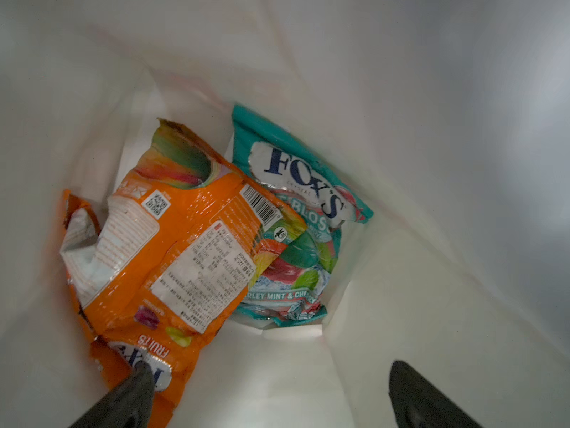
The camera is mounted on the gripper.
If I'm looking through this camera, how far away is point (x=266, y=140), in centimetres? about 18.1 cm
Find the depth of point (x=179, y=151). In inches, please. about 6.3 in
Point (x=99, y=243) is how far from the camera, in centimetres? about 14.6 cm
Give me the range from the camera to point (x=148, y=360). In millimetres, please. about 143 mm
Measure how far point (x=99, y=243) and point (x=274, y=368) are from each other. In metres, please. about 0.156 m
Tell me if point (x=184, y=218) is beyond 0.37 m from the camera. no
